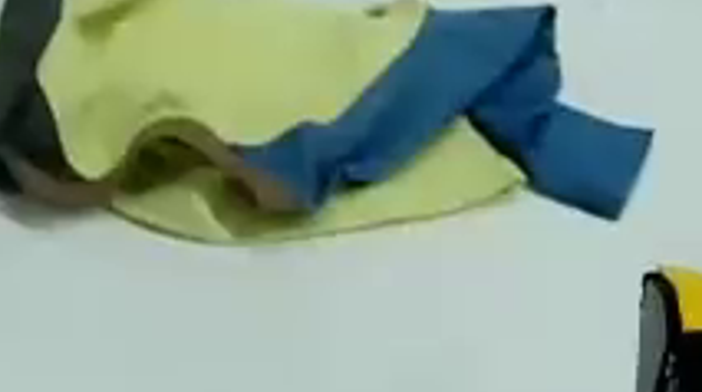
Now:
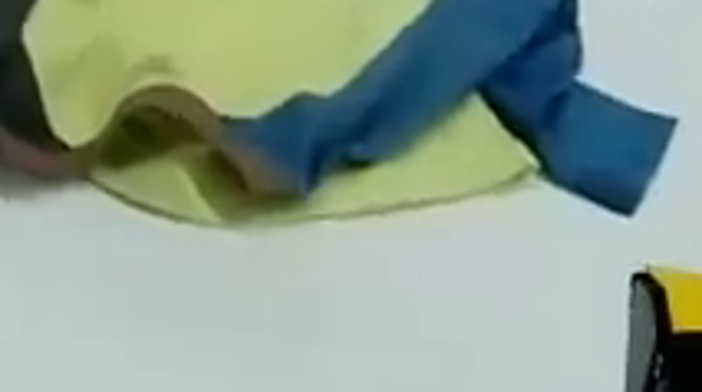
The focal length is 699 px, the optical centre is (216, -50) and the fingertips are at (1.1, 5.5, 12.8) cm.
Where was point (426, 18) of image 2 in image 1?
[413, 49]
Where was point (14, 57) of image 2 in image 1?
[32, 96]
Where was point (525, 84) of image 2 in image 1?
[509, 106]
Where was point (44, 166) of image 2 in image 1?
[65, 196]
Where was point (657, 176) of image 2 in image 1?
[638, 184]
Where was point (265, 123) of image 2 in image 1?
[271, 150]
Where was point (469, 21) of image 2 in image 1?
[453, 50]
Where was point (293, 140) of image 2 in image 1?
[298, 164]
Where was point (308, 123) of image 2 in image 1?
[310, 148]
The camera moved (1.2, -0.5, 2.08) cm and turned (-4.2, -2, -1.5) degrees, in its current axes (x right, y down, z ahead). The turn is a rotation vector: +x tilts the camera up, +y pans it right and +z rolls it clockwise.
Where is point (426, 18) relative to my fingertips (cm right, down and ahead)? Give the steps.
In image 1: (413, 49)
Lens distortion: too large to triangulate
Estimated depth ≈ 37.5 cm
Right of the camera ≈ 11.7 cm
Down from the camera ≈ 3.8 cm
Offset = (right, down, depth) - fingertips = (11.7, 3.8, 37.5) - (1.1, 5.5, 12.8) = (10.6, -1.7, 24.7) cm
Would closing now pinch that exact spot? no
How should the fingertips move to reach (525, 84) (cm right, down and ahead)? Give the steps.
In image 1: (509, 106)
Lens distortion: too large to triangulate
Estimated depth ≈ 32.7 cm
Right of the camera ≈ 15.7 cm
Down from the camera ≈ 6.8 cm
Offset = (right, down, depth) - fingertips = (15.7, 6.8, 32.7) - (1.1, 5.5, 12.8) = (14.6, 1.3, 19.9) cm
Would closing now pinch that exact spot? no
